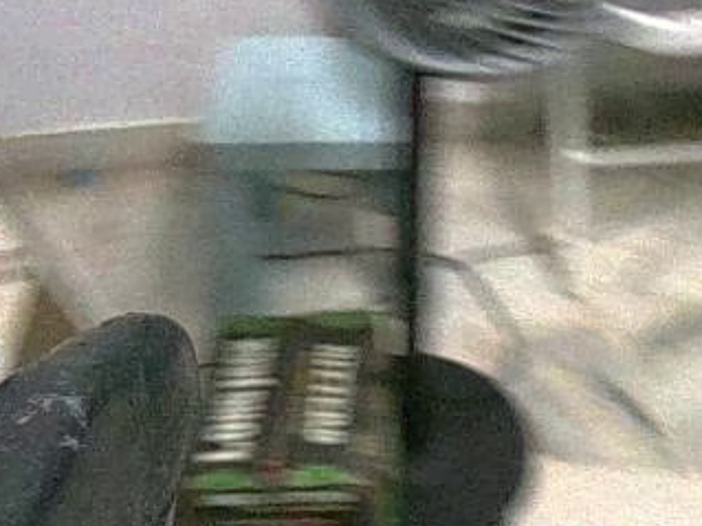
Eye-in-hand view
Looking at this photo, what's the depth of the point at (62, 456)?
6.8 cm.

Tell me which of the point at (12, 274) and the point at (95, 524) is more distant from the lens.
The point at (12, 274).

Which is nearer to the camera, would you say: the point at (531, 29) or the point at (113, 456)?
The point at (113, 456).

